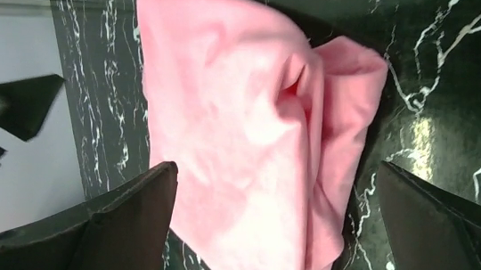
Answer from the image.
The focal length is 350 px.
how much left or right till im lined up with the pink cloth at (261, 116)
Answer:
9 mm left
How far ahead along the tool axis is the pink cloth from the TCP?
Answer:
approximately 61 mm
